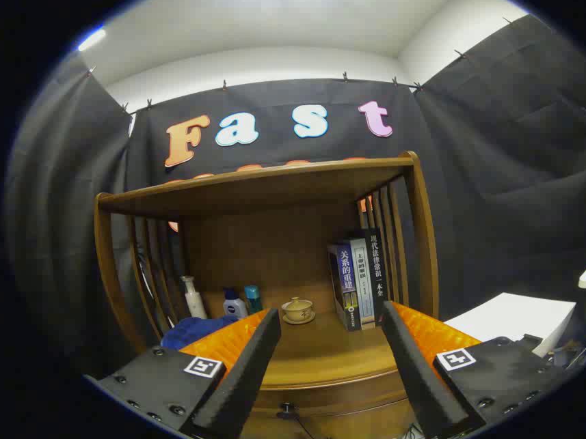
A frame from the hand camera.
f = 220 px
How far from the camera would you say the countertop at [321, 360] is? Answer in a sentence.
Seen from the camera, the countertop at [321, 360] lies at a depth of 355 millimetres.
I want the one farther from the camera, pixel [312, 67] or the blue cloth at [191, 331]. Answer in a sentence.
Given pixel [312, 67] and the blue cloth at [191, 331], the farther one from the lens is pixel [312, 67].
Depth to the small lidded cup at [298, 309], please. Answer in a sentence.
The depth of the small lidded cup at [298, 309] is 543 millimetres.
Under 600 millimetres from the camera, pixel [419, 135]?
no
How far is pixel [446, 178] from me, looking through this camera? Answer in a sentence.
The camera sees pixel [446, 178] at a depth of 1060 millimetres.
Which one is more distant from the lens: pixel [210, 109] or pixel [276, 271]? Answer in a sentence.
For pixel [210, 109] versus pixel [276, 271], the deeper object is pixel [210, 109].
